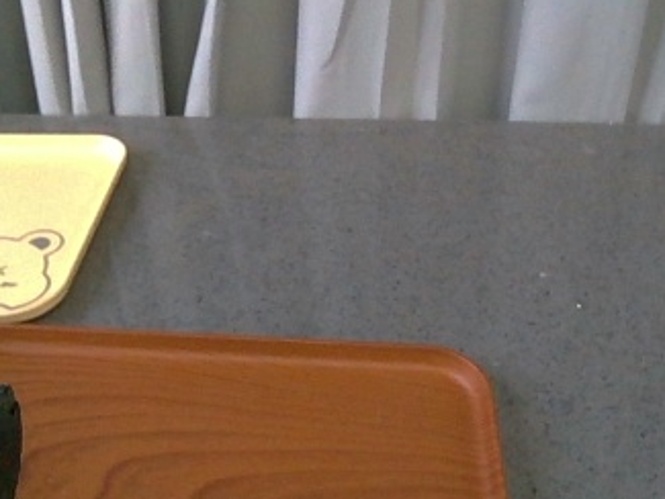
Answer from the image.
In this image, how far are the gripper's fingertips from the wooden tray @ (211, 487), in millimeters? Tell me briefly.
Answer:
It measures 304 mm.
